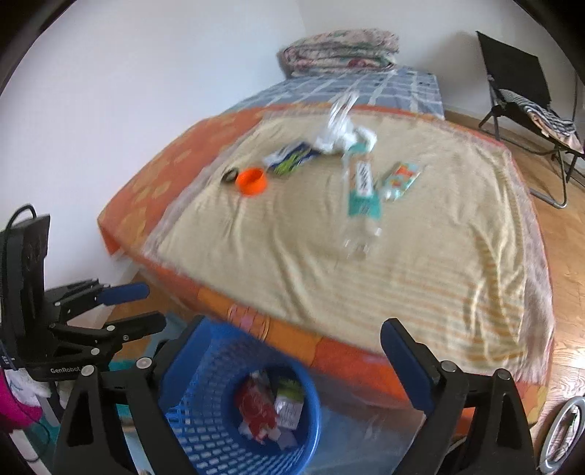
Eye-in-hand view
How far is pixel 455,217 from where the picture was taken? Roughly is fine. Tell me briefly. Roughly 240 millimeters from the viewpoint.
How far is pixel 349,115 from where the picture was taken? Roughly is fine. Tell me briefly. Roughly 457 millimeters from the viewpoint.
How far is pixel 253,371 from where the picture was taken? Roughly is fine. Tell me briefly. Roughly 434 millimeters from the viewpoint.
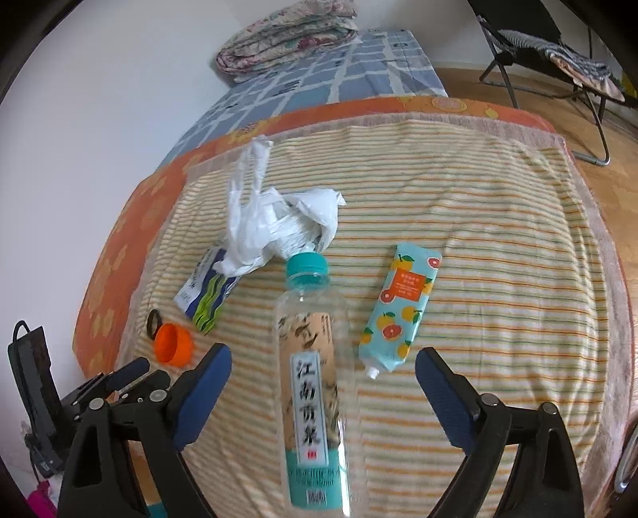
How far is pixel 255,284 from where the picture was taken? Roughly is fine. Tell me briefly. Roughly 233 millimeters from the viewpoint.
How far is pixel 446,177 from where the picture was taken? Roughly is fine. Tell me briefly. Roughly 212 millimeters from the viewpoint.
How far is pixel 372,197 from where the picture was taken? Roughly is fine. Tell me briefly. Roughly 230 millimeters from the viewpoint.
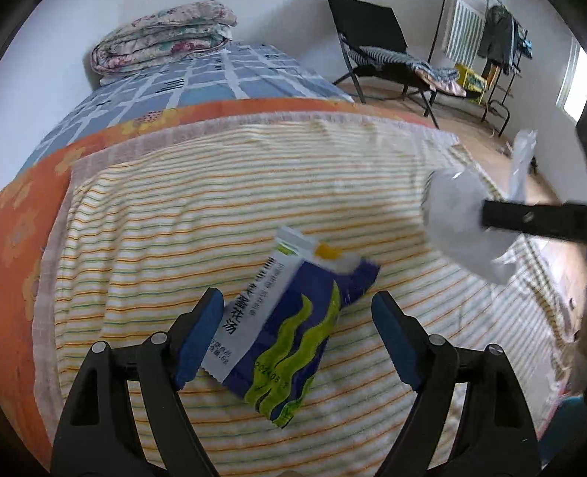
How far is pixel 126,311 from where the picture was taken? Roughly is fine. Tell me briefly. Roughly 113 millimeters from the viewpoint.
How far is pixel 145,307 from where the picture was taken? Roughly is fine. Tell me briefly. Roughly 118 millimeters from the viewpoint.
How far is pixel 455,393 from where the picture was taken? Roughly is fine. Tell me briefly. Roughly 101 millimeters from the viewpoint.
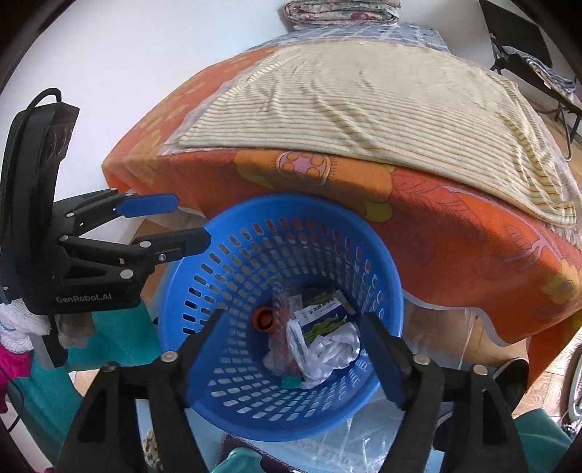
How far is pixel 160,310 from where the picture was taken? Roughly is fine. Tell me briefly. Roughly 222 millimeters from the viewpoint.
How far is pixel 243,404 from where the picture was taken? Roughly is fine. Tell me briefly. Roughly 204 millimeters from the viewpoint.
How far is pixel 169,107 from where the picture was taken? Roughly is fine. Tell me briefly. Roughly 487 millimeters from the viewpoint.
